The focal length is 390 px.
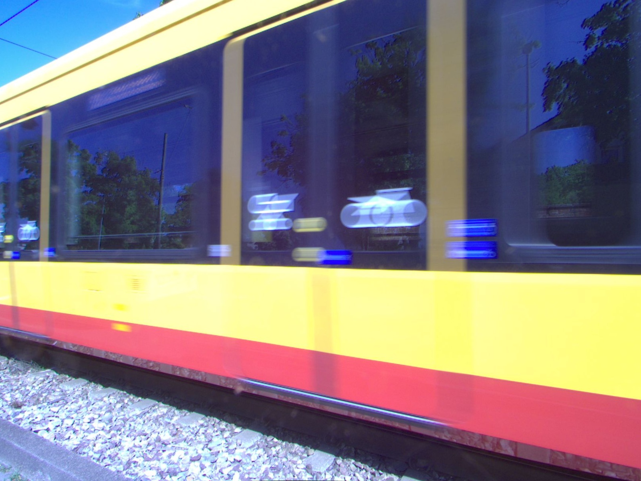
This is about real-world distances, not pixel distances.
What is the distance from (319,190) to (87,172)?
6579 mm

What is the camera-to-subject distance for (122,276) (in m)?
3.34

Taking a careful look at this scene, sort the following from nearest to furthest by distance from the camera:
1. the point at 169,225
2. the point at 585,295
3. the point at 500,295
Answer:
the point at 585,295, the point at 500,295, the point at 169,225

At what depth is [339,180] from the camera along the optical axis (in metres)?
2.46

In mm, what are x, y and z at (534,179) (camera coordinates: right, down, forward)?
(1054, -290, 2022)

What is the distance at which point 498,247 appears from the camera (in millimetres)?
2146

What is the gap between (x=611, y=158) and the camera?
1.84 meters

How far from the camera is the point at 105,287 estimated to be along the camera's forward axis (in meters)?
3.48

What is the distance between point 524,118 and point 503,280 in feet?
2.62

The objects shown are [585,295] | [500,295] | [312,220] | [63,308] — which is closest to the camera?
[585,295]

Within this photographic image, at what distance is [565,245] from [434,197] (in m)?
0.63

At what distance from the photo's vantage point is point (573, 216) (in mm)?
1972

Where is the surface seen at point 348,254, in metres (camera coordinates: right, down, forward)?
(0.16, 0.08, 2.30)

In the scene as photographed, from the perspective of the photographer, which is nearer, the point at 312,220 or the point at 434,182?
the point at 434,182

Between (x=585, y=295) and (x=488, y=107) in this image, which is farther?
(x=488, y=107)

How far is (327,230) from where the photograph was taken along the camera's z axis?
7.87 feet

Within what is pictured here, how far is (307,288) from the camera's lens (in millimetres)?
2455

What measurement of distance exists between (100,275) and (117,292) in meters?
0.29

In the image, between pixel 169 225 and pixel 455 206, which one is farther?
pixel 169 225

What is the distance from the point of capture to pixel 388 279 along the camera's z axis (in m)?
2.21

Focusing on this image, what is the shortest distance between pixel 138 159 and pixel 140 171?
0.14m

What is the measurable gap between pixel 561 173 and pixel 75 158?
6.74m

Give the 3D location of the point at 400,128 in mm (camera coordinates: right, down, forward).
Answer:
(442, -599, 2236)
